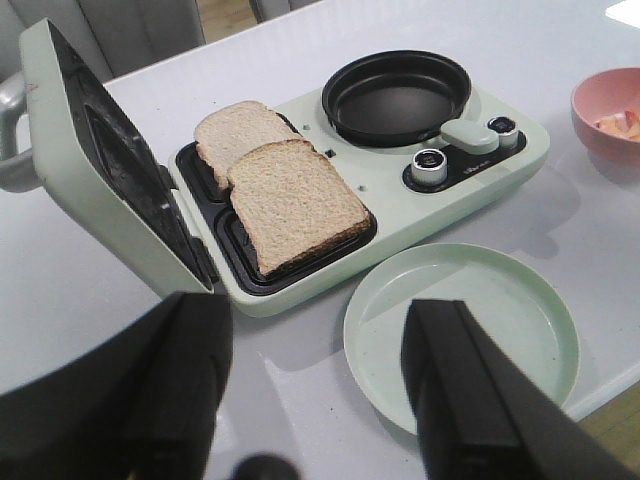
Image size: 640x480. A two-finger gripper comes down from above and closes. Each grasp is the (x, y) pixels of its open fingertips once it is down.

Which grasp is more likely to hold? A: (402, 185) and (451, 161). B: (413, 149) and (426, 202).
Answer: B

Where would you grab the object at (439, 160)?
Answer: [[417, 147], [434, 202]]

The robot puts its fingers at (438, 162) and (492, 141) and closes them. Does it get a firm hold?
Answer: Yes

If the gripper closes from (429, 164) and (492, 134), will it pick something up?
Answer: Yes

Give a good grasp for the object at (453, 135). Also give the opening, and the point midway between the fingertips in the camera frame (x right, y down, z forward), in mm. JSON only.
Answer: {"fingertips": [[436, 172], [504, 140]], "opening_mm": 76, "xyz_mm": [141, -58, 462]}

